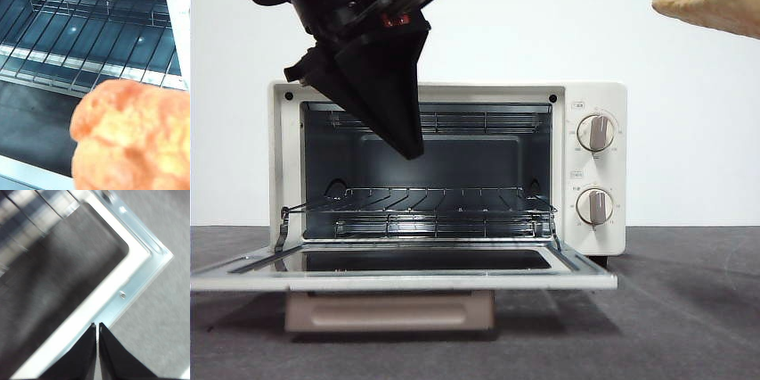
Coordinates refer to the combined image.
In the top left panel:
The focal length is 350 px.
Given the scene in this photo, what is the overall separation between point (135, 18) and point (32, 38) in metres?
0.14

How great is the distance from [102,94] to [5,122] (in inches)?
14.64

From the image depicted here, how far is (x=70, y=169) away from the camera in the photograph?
1.287ft

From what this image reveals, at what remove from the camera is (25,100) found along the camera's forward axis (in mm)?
473

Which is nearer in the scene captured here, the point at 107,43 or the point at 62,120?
the point at 62,120

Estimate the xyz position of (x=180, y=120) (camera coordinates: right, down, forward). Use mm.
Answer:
(24, 7, 99)

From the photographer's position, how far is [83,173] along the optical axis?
102 mm

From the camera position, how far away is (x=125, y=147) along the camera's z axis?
0.322ft

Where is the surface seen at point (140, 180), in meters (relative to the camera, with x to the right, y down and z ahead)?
(0.012, 0.023, 0.093)

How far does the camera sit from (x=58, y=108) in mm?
447

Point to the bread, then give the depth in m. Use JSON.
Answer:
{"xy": [148, 159], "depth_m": 0.097}

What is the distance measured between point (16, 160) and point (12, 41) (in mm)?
166

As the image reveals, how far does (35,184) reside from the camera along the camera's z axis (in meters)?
0.39

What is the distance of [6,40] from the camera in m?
0.49

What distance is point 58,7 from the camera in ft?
1.69

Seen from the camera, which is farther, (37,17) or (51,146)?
(37,17)

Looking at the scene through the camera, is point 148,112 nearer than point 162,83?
Yes
